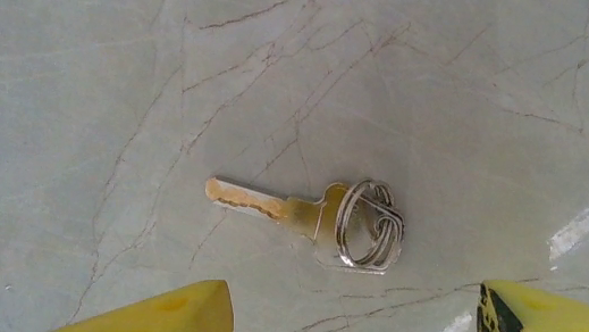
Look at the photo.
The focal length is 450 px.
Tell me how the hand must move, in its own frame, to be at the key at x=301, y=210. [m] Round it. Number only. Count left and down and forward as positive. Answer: +0.01, +0.00, +0.03
